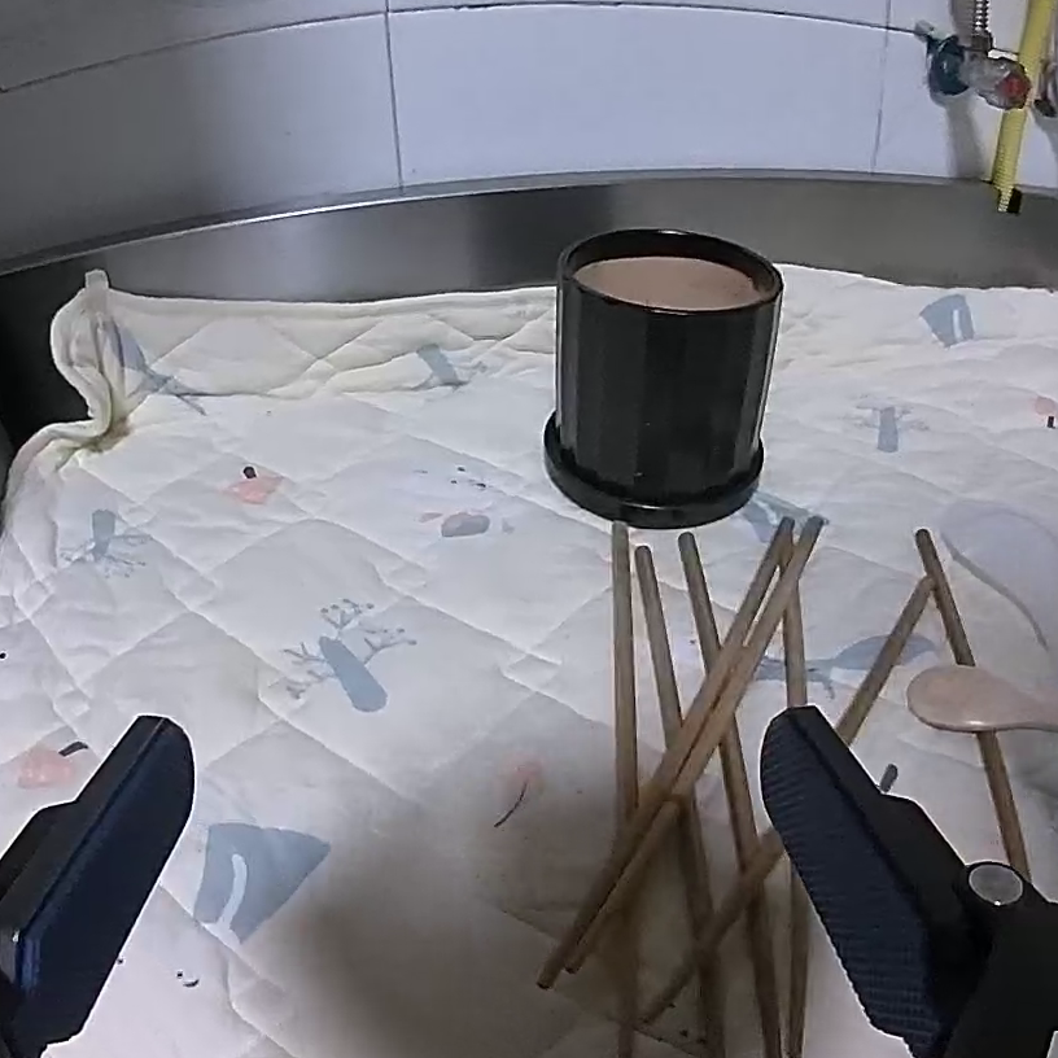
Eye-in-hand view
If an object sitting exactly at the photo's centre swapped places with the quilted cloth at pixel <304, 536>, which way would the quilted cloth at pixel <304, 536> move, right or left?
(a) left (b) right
(b)
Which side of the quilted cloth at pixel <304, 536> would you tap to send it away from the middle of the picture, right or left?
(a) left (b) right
(b)
